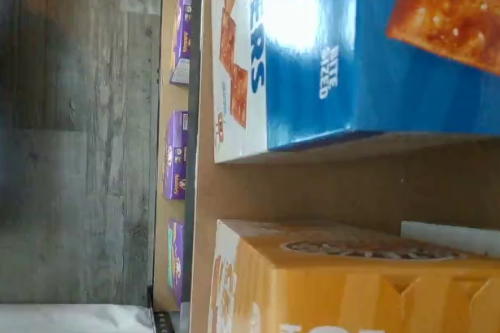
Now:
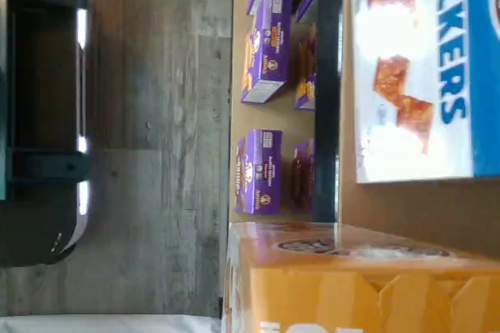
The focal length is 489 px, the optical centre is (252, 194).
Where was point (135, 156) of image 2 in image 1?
[58, 138]
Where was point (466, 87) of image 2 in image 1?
[263, 50]
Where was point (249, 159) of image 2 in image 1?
[170, 142]
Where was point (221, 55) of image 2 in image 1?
[151, 33]
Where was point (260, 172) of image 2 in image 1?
[179, 155]
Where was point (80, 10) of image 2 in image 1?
out of view
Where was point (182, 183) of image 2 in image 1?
[108, 167]
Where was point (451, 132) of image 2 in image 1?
[256, 101]
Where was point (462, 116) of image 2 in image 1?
[262, 82]
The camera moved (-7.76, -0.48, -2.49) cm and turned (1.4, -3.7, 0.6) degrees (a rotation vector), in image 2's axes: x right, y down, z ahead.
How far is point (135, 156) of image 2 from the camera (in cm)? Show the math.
Match in image 1: (58, 138)
Lens distortion: small
Without the rotation = (58, 138) rotated by (-1.4, 3.7, -0.6) degrees = (94, 153)
Disparity in x = 94 − 135 = -41 px
Pixels from centre = 94 − 252 = -158 px
Depth = (focal length × move right − pixels from centre × move ahead) ÷ disparity = (489 × (-7.76) − (-158) × (-2.49)) ÷ (-41) = (-3794.64 − 393.42) ÷ (-41) = -4188.06 ÷ (-41) = 102.1 cm
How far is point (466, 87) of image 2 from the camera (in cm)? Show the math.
Match in image 1: (263, 50)
Lens distortion: small
Without the rotation = (263, 50) rotated by (-1.4, 3.7, -0.6) degrees = (293, 62)
Disparity in x = 293 − 466 = -173 px
Pixels from centre = 293 − 252 = 41 px
Depth = (focal length × move right − pixels from centre × move ahead) ÷ disparity = (489 × (-7.76) − 41 × (-2.49)) ÷ (-173) = (-3794.64 − (-102.09)) ÷ (-173) = -3692.55 ÷ (-173) = 21.3 cm
